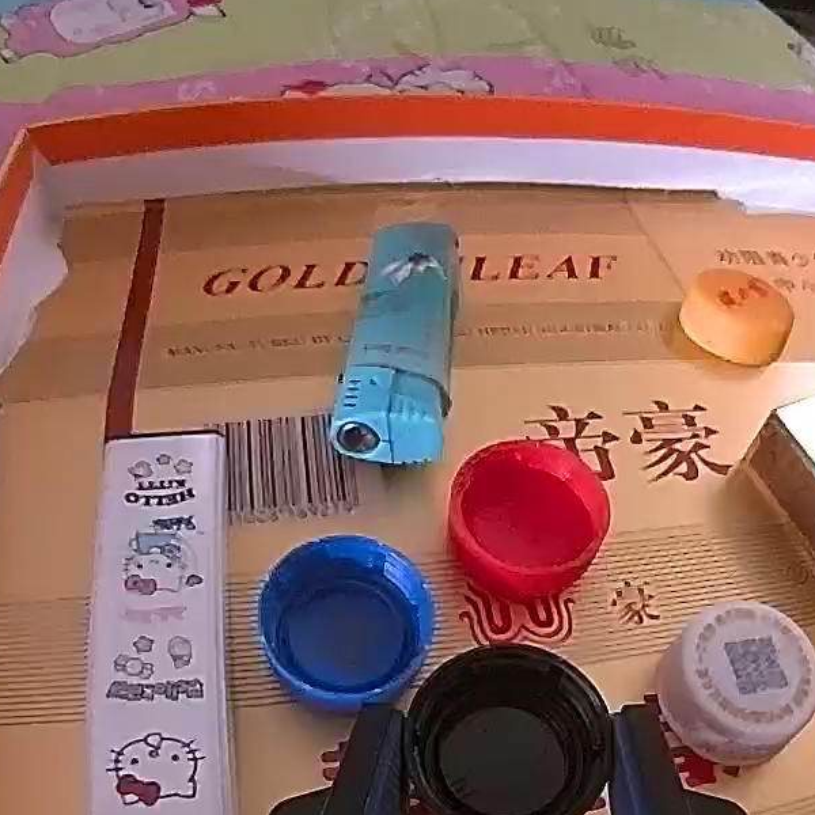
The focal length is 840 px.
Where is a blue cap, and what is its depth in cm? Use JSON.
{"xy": [344, 607], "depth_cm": 14.5}
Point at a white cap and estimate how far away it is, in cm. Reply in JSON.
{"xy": [736, 674], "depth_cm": 14.3}
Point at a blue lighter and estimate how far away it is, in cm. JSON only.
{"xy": [390, 405], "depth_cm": 15.7}
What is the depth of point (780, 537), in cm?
17.8
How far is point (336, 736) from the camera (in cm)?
13.8
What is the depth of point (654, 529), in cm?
17.3
